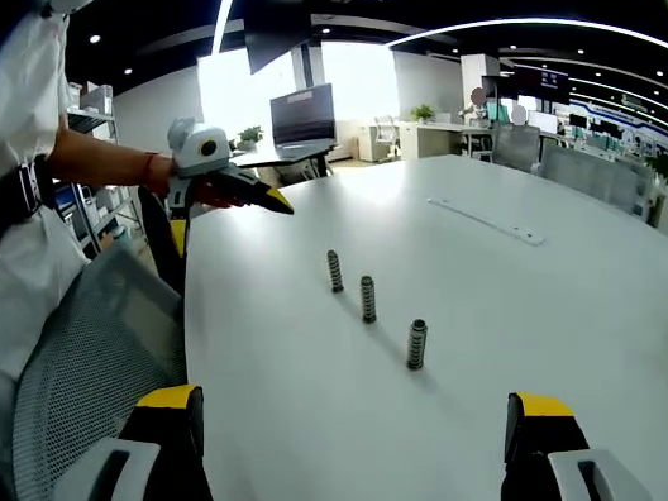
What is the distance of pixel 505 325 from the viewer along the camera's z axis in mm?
253

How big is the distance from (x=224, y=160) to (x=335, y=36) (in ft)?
16.160

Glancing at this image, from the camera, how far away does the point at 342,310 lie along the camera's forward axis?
0.323 m

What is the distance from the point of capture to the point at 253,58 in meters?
0.966

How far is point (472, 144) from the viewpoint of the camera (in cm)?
356.7

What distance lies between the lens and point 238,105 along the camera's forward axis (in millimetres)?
3481

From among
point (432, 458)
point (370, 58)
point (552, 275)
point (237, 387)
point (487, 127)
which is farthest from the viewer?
point (370, 58)

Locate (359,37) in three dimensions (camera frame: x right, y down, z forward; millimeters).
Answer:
(404, -3913, 3749)

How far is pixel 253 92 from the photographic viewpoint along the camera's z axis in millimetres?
3507

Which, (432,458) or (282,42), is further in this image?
(282,42)

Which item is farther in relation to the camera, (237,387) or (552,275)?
(552,275)

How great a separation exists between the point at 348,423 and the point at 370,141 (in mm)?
4657

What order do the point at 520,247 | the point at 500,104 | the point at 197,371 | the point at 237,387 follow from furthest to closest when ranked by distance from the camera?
1. the point at 500,104
2. the point at 520,247
3. the point at 197,371
4. the point at 237,387

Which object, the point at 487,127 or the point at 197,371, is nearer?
the point at 197,371

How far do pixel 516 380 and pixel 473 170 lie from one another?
89.5cm

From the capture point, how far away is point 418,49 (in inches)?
165.58

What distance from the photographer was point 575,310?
9.47 inches

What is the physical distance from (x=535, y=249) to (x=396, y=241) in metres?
0.259

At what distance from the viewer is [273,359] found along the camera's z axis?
0.264 m

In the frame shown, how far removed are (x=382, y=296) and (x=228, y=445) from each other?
0.818 ft

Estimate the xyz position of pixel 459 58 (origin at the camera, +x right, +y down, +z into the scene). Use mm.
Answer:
(2807, -4518, 4545)

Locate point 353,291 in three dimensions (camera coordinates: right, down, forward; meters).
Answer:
(0.026, 0.054, 0.351)

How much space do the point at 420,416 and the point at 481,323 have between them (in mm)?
137
